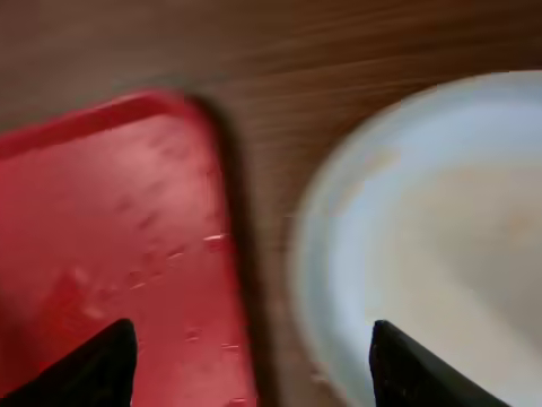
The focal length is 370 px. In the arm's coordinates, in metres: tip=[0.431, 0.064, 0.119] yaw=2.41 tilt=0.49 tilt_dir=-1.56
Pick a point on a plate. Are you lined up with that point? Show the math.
Plate: pixel (455, 236)
Spot straight below the gripper: (327, 248)
Gap right in the picture ≈ 0.065 m
Gap up in the picture ≈ 0.010 m
Picture right, in the arm's axes = (cos(yaw), sin(yaw)) = (cos(2.41), sin(2.41)) = (-0.744, 0.668)
Picture up, in the arm's axes = (-sin(yaw), cos(yaw)) = (-0.668, -0.744)
Move = gap right × picture right + gap up × picture up = 0.065 × (-0.744, 0.668) + 0.010 × (-0.668, -0.744) = (-0.055, 0.036) m
New position = tip + move = (0.431, 0.064) + (-0.055, 0.036) = (0.376, 0.100) m
Length of the move = √((-0.055)² + 0.036²) = 0.066 m
Lined up (within 0.02 m)? 0.066 ≥ 0.02, so no
